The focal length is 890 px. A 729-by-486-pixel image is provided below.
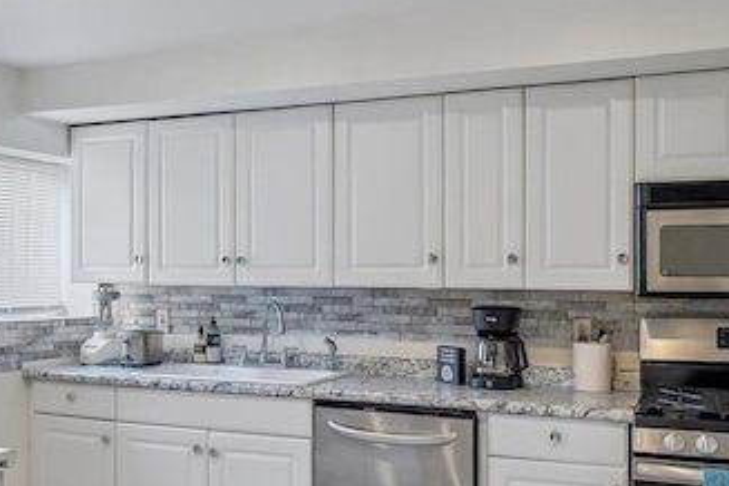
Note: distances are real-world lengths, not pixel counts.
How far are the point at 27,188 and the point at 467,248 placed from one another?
2.09 m

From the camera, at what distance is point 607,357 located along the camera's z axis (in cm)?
349

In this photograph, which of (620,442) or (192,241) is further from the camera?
(192,241)

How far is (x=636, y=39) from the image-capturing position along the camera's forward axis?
10.1 feet

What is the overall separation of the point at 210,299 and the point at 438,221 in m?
1.29

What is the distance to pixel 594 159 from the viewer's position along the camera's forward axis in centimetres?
336

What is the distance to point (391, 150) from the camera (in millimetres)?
3615

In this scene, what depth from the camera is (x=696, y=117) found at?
3.25 metres

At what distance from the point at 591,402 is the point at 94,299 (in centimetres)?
246

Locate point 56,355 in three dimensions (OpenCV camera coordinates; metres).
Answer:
(-1.45, 0.53, 4.03)

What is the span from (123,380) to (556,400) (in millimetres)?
1715

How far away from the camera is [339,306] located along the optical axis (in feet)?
13.1

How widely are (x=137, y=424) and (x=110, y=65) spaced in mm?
1525

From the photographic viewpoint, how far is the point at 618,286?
3.33 meters

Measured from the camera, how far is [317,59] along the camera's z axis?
341 centimetres

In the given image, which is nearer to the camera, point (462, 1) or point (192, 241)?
point (462, 1)

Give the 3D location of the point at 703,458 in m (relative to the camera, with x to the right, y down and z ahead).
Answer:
(1.02, 0.66, 2.85)

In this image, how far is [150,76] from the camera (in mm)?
3652

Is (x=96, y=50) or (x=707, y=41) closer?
(x=707, y=41)

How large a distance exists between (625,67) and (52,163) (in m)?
2.61

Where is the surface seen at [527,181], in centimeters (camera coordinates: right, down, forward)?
(59, -22, 344)
